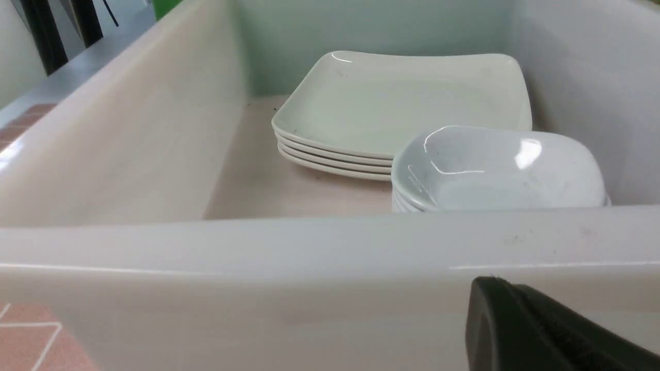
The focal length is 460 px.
Q: What is the distance between the camera and the spot at pixel (459, 171)?
[a] 69.5 centimetres
[b] 34.5 centimetres
A: [b]
Q: Given 30 centimetres, is the spot at pixel (542, 58) nearer the camera than that?
[a] Yes
[b] No
A: [b]
Q: What is the depth value of the spot at pixel (91, 58)?
[a] 186.4 centimetres
[b] 79.7 centimetres
[c] 121.9 centimetres
A: [b]
Q: Tell me the distance between the camera and the spot at pixel (499, 82).
[a] 5.1 centimetres
[b] 23.7 centimetres
[c] 51.0 centimetres
[d] 11.0 centimetres
A: [c]
Q: the depth at the spot at pixel (171, 45)?
[a] 75.2 centimetres
[b] 38.2 centimetres
A: [b]
Q: Tell me how far it is between the spot at pixel (502, 66) and the spot at pixel (396, 190).
[a] 19.0 centimetres
[b] 70.3 centimetres
[c] 29.4 centimetres
[d] 45.4 centimetres
A: [c]
Q: Are the camera and the spot at pixel (396, 190) separated by more than 70 centimetres?
[a] No
[b] Yes
A: [a]
Q: Where along the depth axis is the spot at pixel (502, 66), counting from the camera?
[a] 52.3 centimetres
[b] 92.3 centimetres
A: [a]
